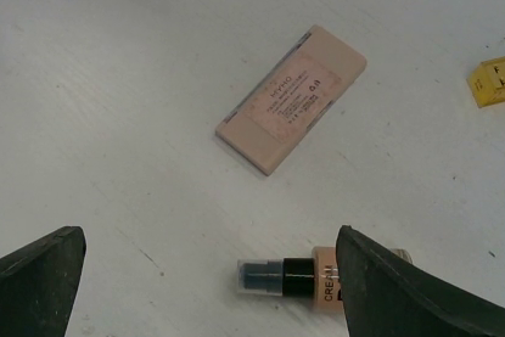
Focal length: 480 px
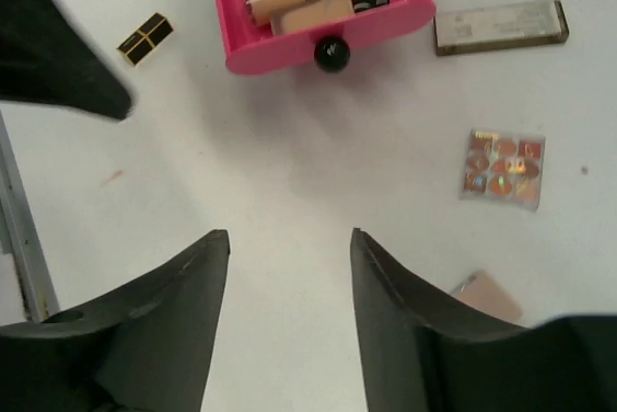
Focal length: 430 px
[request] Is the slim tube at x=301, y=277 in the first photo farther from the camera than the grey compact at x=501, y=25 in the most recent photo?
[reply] No
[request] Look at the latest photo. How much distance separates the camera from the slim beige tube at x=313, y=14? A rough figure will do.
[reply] About 14 inches
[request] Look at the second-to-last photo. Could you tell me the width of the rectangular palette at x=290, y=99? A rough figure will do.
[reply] About 2 inches
